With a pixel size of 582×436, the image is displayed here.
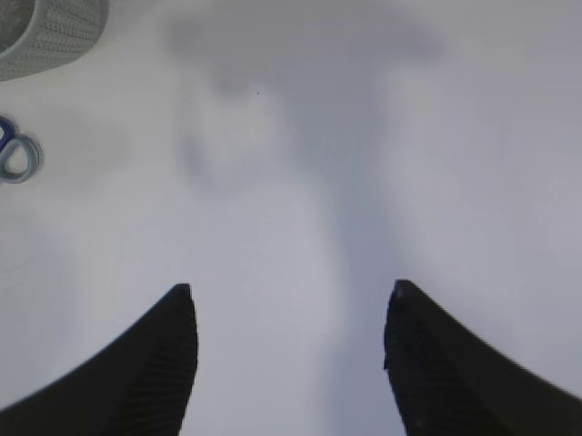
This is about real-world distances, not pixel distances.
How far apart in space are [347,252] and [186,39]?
0.183 m

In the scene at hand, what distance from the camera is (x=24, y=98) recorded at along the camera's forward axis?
0.314 meters

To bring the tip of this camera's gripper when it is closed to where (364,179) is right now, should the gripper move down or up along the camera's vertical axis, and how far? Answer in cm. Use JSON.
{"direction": "up", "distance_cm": 4.0}

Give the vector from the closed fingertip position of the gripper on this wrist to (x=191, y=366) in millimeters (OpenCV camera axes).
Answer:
(-24, 16, -9)

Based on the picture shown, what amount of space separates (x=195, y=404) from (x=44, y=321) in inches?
5.12

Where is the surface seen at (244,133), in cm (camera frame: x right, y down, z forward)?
(-3.4, -4.7, 30.8)

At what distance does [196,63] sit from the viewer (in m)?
0.303

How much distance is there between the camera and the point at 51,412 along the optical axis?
0.214 feet

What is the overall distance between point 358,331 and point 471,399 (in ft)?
0.859

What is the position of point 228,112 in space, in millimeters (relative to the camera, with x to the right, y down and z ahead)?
(-44, -61, 307)

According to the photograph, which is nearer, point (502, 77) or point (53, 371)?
point (502, 77)

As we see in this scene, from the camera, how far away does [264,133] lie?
0.307 meters

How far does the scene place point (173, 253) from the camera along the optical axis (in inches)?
12.76

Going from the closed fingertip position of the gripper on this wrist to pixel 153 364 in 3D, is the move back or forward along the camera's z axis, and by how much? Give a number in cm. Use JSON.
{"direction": "back", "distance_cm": 3.5}

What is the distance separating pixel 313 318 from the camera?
12.76 inches

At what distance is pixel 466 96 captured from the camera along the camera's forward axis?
0.295 meters

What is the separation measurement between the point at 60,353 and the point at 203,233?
14.7cm

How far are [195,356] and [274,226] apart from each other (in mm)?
201

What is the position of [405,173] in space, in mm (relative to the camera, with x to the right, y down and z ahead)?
(77, -19, 305)

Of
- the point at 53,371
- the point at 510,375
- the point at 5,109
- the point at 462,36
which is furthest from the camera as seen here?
the point at 53,371

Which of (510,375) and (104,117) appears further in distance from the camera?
(104,117)

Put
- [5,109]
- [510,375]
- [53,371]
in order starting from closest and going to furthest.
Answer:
[510,375] → [5,109] → [53,371]

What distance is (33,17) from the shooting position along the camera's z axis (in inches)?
8.38

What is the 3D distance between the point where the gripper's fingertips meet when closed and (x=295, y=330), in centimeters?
21.6

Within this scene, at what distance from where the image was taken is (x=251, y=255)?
0.320 meters

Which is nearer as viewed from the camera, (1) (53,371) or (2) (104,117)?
(2) (104,117)

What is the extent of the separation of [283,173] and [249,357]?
5.49 inches
